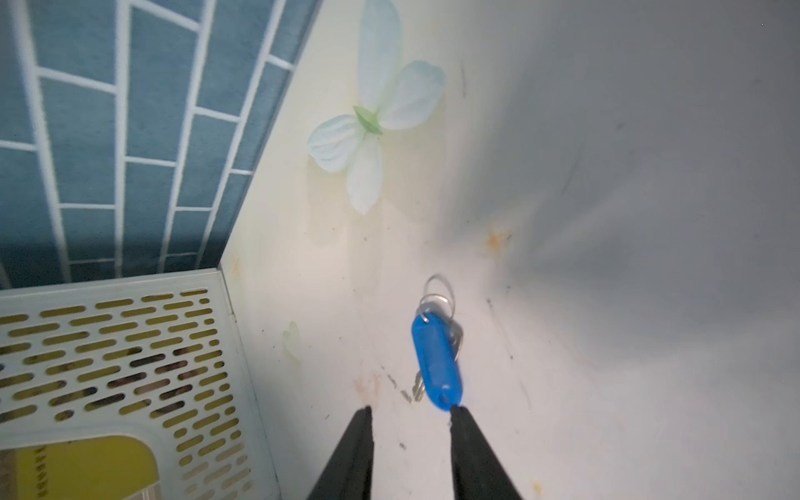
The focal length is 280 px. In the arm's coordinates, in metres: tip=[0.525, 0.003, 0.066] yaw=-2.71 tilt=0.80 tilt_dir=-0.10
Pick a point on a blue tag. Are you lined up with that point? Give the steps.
Blue tag: at (434, 353)
Spot straight below the gripper: (479, 365)
Gap right in the picture ≈ -0.023 m
Gap up in the picture ≈ 0.001 m
Picture right, in the arm's axes = (cos(yaw), sin(yaw)) = (cos(-2.71), sin(-2.71)) = (-0.908, -0.418)
Picture up, in the arm's axes = (-sin(yaw), cos(yaw)) = (0.418, -0.908)
Move = gap right · picture right + gap up · picture up = -0.023 · (-0.908, -0.418) + 0.001 · (0.418, -0.908) = (0.021, 0.009) m
Target = tip + move = (0.525, 0.003) + (0.021, 0.009) = (0.546, 0.012) m
Distance to move = √(0.021² + 0.009²) = 0.023 m
Lined up (within 0.02 m)? 0.023 ≥ 0.02, so no
